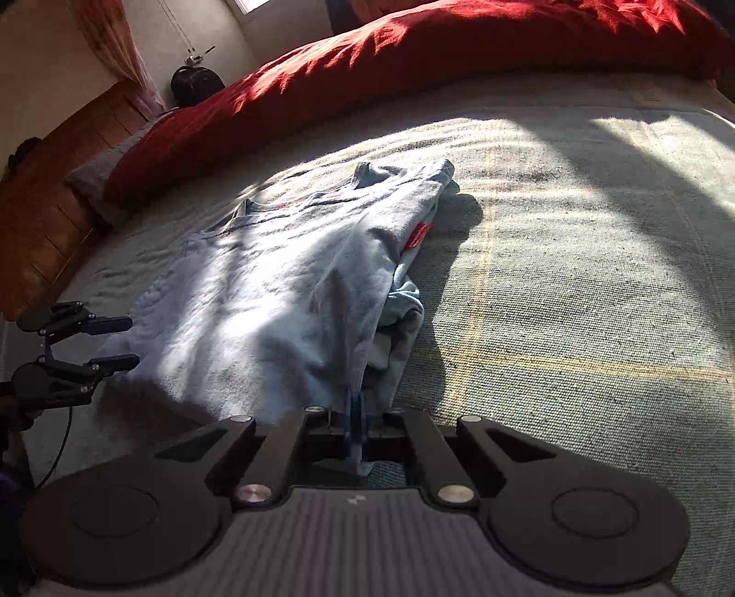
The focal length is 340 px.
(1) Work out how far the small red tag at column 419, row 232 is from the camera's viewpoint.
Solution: 0.223 m
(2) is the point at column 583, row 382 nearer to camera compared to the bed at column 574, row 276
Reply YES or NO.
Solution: YES
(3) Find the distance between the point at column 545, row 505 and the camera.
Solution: 0.049 m
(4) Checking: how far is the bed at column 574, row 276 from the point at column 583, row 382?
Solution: 0.068 m
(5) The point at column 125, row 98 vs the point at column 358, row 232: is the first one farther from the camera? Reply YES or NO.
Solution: YES
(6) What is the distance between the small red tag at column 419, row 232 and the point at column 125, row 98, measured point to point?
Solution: 1.829 m
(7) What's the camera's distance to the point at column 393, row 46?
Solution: 0.432 m
